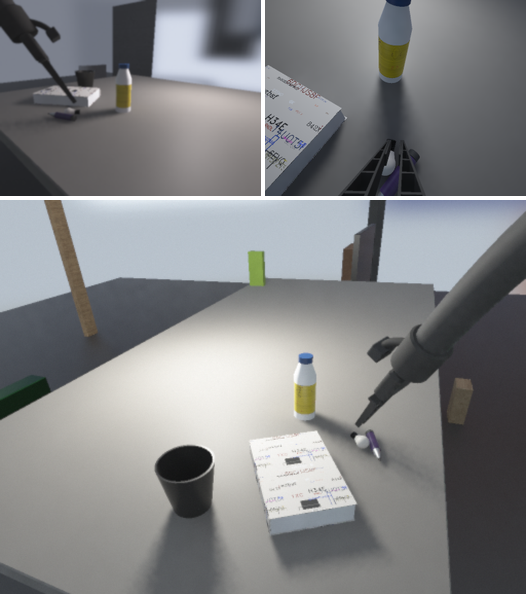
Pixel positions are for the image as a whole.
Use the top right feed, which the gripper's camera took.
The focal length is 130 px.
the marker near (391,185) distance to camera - 6.0in.
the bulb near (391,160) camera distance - 6.3in.
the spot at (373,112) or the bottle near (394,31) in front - The bottle near (394,31).
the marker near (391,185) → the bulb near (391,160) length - 1.0in.
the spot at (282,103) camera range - 6.7in.
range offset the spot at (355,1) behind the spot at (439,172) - 8.2in.
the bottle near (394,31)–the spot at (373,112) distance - 4.9in.
